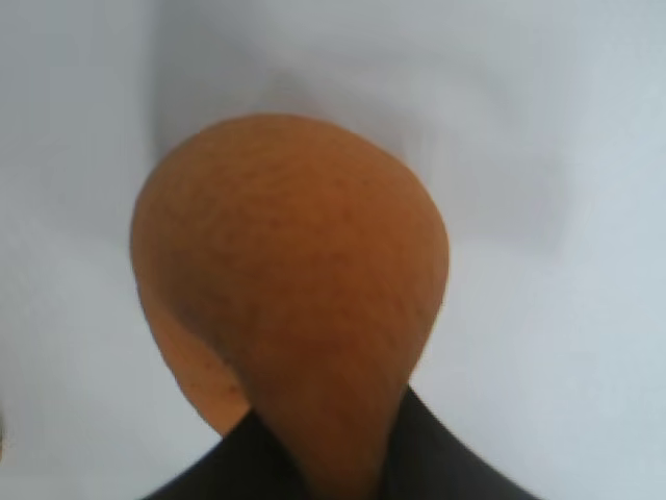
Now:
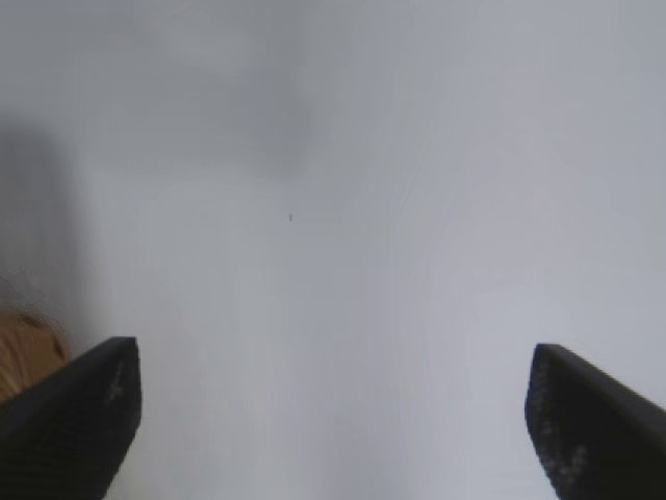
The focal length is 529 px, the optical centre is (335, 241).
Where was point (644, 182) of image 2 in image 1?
out of view
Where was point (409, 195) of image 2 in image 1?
out of view
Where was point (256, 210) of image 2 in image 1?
out of view
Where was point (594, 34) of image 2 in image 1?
out of view
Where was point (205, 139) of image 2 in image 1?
out of view
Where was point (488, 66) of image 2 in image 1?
out of view
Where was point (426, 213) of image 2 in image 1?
out of view
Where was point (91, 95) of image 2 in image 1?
out of view
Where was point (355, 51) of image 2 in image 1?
out of view
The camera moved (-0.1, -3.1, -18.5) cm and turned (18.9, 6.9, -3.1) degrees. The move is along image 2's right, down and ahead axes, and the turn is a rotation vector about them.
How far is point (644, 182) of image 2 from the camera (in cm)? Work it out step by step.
In image 1: out of view, so can't triangulate
Depth ≈ 30.0 cm
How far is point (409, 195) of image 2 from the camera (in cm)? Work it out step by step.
In image 1: out of view, so can't triangulate
Depth ≈ 30.6 cm
